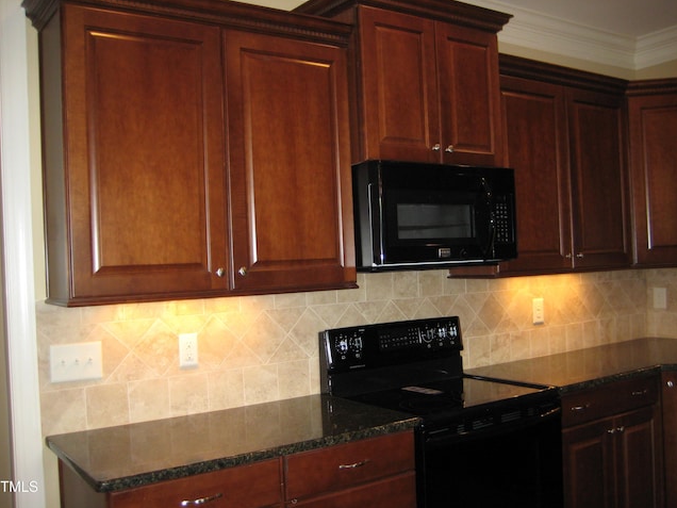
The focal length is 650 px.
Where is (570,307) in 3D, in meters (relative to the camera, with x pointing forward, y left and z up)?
(3.41, -1.21, -0.28)

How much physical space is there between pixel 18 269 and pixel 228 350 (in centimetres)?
73

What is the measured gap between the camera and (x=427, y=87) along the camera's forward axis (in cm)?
239

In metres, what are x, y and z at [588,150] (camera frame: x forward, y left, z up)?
(3.09, -1.19, 0.49)

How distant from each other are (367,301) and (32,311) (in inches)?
49.6

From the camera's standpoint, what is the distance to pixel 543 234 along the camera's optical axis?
2899 mm

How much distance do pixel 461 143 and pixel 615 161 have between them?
1167mm

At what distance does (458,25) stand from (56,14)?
1.42 meters

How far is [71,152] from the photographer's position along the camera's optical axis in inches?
70.3

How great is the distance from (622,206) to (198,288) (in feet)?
7.36

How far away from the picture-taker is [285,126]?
7.03 feet

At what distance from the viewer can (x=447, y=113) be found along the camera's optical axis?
2435 millimetres

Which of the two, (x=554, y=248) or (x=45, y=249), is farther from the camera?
(x=554, y=248)

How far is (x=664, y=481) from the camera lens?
115 inches

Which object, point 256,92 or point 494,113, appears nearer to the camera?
point 256,92

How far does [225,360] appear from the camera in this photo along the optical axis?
2315 millimetres

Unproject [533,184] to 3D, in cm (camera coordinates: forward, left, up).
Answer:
(287, -86, 31)

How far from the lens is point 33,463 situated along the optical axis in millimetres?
1979

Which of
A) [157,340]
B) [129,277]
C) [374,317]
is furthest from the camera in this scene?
[374,317]

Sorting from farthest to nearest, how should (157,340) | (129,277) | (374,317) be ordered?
1. (374,317)
2. (157,340)
3. (129,277)

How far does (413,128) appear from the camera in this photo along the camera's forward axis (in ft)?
7.74

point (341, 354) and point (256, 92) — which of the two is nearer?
point (256, 92)

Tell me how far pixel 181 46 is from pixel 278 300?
0.96 m
